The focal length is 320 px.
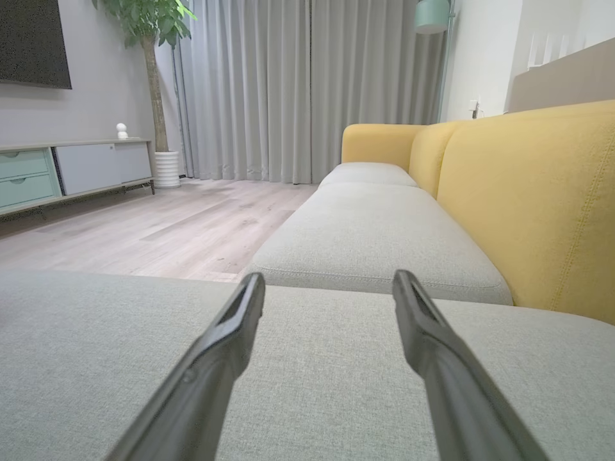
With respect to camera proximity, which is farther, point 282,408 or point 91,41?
point 91,41

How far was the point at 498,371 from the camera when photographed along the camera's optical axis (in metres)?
0.288

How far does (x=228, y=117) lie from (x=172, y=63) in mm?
823

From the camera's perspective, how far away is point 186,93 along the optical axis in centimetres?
377.1

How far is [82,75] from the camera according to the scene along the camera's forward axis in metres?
2.626

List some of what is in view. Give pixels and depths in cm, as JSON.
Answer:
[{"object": "TV cabinet", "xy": [29, 176], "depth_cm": 191.1}]

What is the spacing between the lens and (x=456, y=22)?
2796mm

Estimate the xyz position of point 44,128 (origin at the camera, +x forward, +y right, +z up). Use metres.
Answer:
(2.337, -1.871, 0.726)

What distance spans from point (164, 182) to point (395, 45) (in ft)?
8.858

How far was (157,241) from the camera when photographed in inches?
70.15

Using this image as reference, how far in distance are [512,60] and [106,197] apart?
3130 millimetres

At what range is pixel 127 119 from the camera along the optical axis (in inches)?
122.35

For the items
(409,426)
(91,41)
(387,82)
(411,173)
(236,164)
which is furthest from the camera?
(236,164)

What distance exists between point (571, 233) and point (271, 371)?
20.71 inches

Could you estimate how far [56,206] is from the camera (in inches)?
98.34

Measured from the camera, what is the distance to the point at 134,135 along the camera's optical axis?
10.458 feet

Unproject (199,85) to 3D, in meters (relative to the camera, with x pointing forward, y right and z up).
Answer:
(3.728, -1.211, 1.626)

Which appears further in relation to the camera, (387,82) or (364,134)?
(387,82)
